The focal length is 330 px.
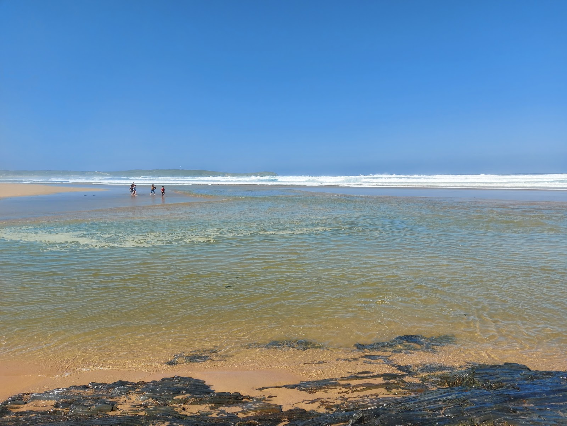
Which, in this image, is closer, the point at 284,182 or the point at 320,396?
the point at 320,396

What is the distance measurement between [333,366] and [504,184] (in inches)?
1698

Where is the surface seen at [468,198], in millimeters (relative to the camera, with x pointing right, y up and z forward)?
(13229, 1002, 23750)

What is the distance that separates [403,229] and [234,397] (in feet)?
32.4

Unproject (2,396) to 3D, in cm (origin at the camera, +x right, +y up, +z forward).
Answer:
(-250, -163, 295)

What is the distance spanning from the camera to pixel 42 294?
5.65m

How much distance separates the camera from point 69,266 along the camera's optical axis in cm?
730

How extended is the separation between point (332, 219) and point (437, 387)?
11542mm

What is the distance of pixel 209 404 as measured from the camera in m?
2.77

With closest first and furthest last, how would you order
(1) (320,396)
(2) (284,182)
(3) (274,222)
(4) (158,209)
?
1. (1) (320,396)
2. (3) (274,222)
3. (4) (158,209)
4. (2) (284,182)

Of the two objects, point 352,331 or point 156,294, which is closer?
point 352,331

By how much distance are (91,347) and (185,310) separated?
1.37 m

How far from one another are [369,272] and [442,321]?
219 centimetres

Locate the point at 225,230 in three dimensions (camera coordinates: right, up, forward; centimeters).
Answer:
(-205, -61, 1173)

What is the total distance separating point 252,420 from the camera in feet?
8.20

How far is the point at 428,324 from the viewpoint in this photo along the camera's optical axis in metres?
4.59

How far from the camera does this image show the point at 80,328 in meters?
4.46

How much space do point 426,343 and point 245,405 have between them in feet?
8.07

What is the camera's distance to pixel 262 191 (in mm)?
36031

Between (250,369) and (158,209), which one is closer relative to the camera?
(250,369)

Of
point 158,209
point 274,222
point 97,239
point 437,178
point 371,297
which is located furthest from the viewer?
point 437,178

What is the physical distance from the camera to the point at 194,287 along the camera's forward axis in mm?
6031

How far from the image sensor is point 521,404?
252cm
